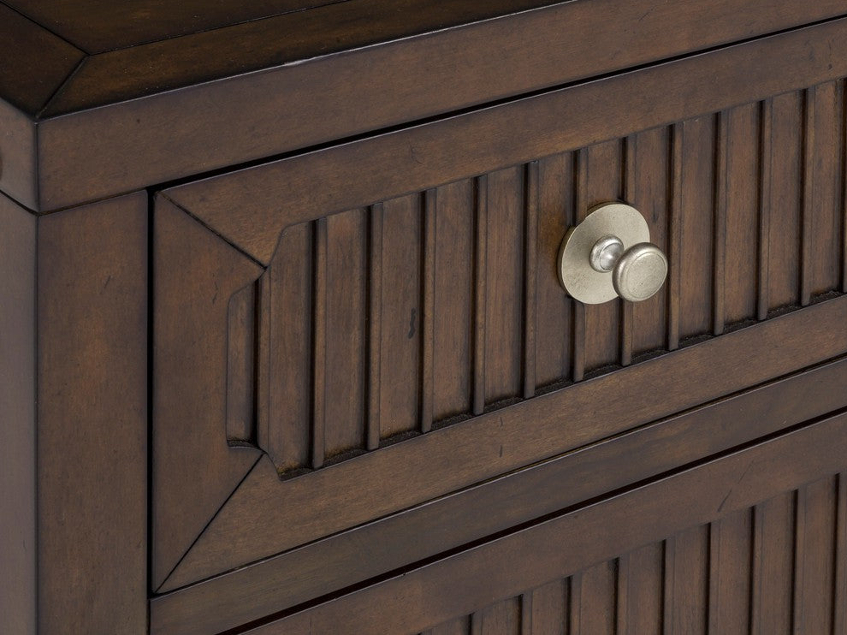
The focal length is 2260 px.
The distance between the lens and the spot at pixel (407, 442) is 38.9 in.
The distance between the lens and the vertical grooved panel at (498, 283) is 39.2 in.
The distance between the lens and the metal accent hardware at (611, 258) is 39.8 in.
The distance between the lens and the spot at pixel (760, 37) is 40.7 in.
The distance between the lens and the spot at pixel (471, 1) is 37.4 in.
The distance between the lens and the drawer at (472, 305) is 39.0 in.
